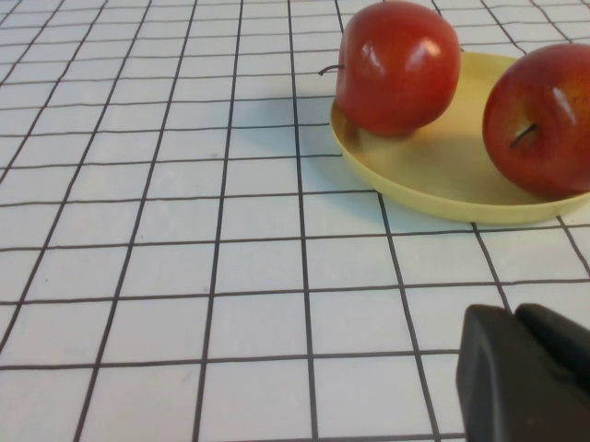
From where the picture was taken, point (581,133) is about 0.273 m away.
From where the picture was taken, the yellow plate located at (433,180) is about 0.345 m away.
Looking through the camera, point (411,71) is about 0.329 m away.
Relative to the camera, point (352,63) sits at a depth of 0.343 m.
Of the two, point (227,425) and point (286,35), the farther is point (286,35).
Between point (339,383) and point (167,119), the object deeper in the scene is point (167,119).
